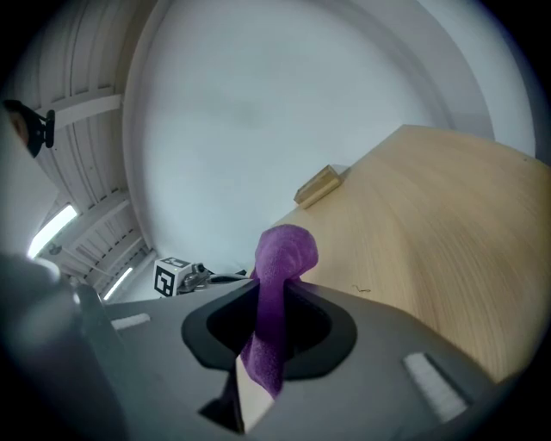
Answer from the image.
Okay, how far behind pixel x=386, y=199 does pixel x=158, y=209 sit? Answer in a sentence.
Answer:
Pixel x=158, y=209 sits deeper in the scene than pixel x=386, y=199, by 118.1 centimetres.
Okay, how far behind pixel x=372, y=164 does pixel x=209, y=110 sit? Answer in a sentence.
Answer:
Pixel x=209, y=110 sits deeper in the scene than pixel x=372, y=164, by 16.8 centimetres.
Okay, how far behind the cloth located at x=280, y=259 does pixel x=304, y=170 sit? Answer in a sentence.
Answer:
Pixel x=304, y=170 sits deeper in the scene than the cloth located at x=280, y=259, by 56.9 centimetres.
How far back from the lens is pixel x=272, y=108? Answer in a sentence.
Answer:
Relative to the camera, pixel x=272, y=108 sits at a depth of 52.7 centimetres.
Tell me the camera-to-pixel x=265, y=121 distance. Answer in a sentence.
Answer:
The camera sees pixel x=265, y=121 at a depth of 57.3 centimetres.
